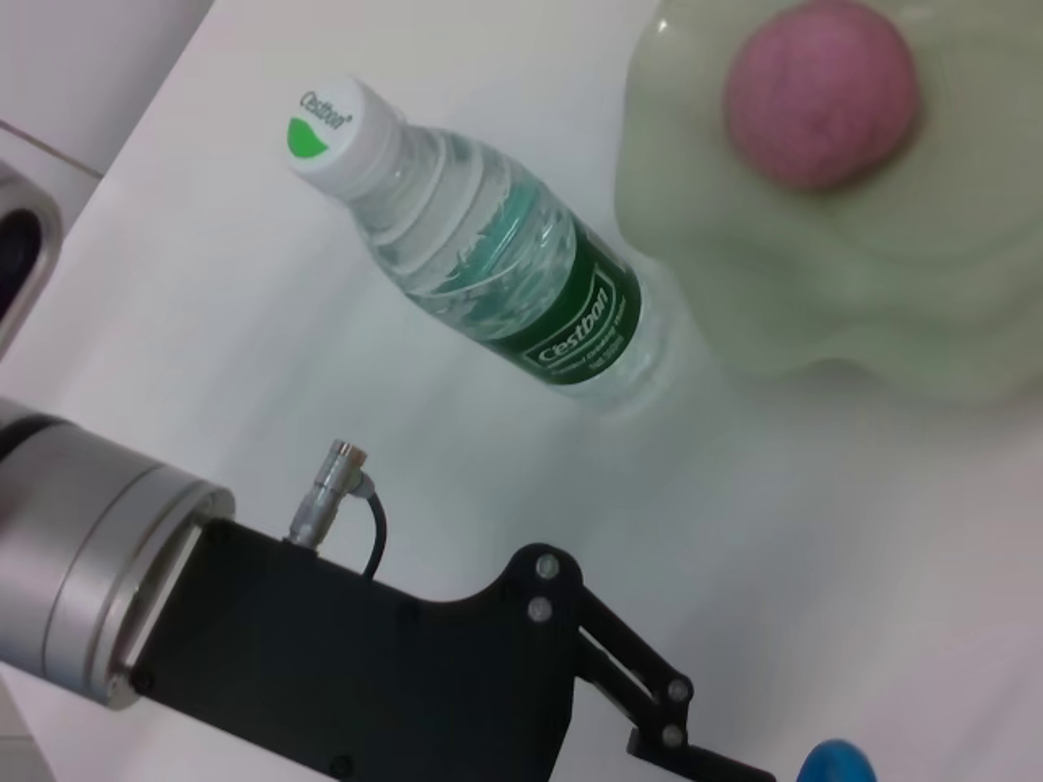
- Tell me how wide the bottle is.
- 5.8 cm
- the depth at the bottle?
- 31.6 cm
